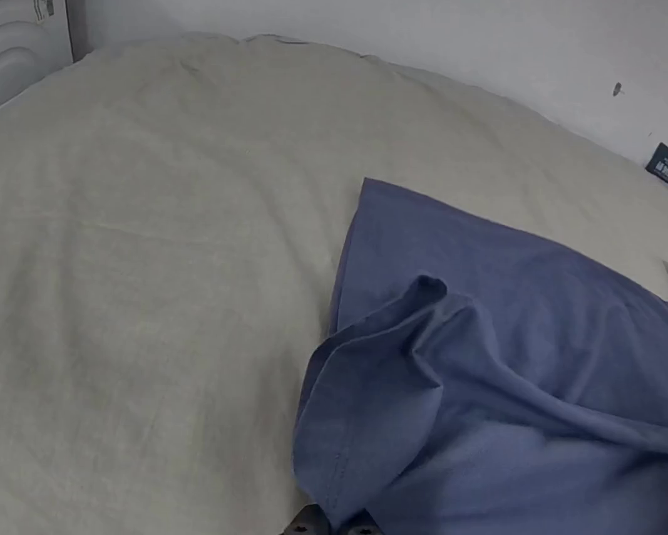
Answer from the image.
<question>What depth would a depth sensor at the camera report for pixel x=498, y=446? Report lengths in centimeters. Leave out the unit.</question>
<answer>16</answer>
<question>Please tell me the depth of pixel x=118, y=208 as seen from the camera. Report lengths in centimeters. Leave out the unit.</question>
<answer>27</answer>
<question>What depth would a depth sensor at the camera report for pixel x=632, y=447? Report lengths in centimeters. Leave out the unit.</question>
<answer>17</answer>
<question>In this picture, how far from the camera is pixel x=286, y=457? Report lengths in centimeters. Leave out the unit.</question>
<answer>16</answer>
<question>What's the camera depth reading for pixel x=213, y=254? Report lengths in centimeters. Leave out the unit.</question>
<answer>24</answer>
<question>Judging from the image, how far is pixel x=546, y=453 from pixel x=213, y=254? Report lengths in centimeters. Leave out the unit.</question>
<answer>25</answer>
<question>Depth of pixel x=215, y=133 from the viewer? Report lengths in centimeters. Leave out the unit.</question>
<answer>37</answer>
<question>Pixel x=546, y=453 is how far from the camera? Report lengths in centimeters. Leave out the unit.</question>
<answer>16</answer>
